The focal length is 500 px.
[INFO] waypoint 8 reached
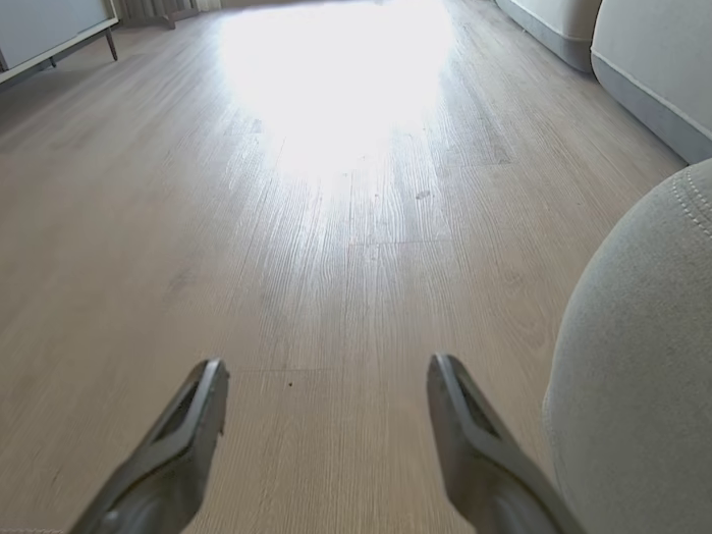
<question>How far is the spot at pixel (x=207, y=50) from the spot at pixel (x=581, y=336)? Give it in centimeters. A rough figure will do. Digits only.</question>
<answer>233</answer>
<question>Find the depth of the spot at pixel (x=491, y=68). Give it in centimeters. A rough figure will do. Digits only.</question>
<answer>167</answer>
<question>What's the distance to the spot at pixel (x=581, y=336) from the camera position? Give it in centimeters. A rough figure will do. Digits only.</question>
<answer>36</answer>
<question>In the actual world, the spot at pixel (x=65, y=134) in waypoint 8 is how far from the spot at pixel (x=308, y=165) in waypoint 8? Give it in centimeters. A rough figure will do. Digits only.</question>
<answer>88</answer>
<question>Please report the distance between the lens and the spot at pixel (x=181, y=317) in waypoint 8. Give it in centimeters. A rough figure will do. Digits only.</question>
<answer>77</answer>
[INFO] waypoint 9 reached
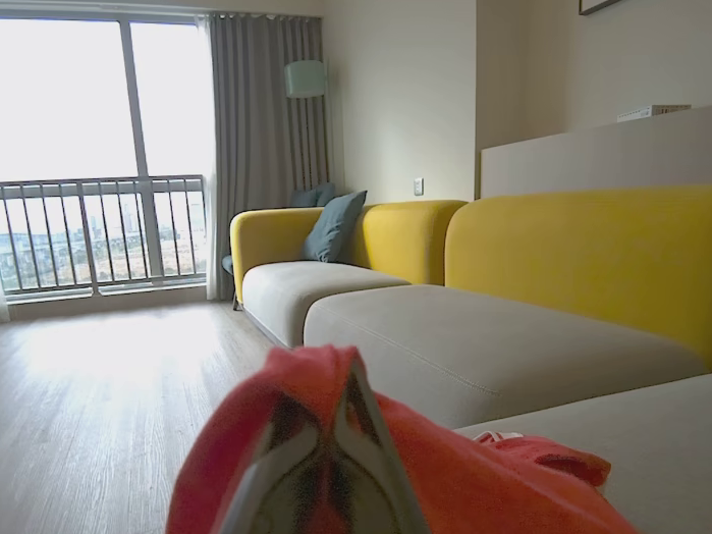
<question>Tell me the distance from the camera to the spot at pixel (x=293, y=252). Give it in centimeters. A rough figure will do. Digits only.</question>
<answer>300</answer>
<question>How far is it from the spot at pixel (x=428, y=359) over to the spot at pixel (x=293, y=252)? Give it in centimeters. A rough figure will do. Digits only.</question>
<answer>203</answer>
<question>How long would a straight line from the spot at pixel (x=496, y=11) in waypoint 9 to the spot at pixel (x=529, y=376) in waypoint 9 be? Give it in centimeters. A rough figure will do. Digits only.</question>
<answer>191</answer>
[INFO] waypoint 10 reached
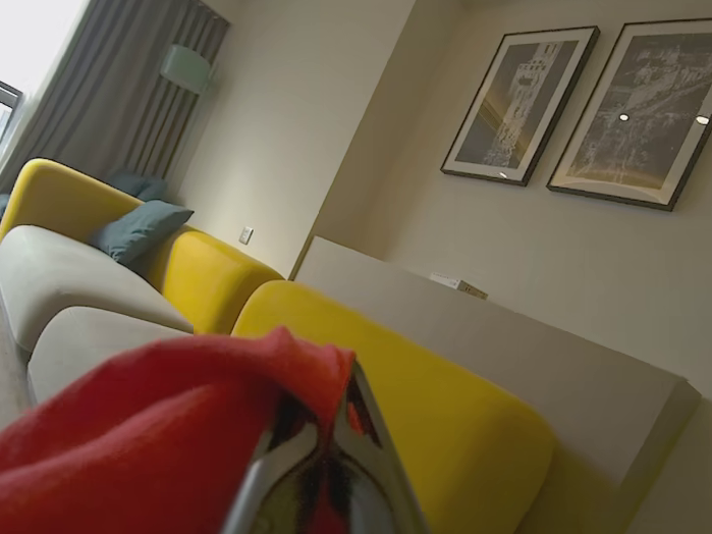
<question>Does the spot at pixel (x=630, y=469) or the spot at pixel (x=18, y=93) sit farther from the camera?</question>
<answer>spot at pixel (x=18, y=93)</answer>
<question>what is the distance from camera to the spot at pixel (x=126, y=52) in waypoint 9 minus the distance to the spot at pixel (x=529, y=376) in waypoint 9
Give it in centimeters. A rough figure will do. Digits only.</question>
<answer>266</answer>
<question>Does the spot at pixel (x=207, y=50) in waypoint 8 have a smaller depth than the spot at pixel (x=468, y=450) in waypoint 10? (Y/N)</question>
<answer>N</answer>
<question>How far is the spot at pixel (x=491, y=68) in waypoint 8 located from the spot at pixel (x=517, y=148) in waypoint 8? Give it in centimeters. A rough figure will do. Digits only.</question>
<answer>64</answer>
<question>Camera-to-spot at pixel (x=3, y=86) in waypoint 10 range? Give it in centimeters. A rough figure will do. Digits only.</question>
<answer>300</answer>
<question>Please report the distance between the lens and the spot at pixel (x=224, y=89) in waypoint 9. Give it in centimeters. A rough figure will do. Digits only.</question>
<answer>359</answer>
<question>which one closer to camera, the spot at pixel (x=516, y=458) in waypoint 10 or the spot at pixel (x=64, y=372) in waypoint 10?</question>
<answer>spot at pixel (x=516, y=458) in waypoint 10</answer>
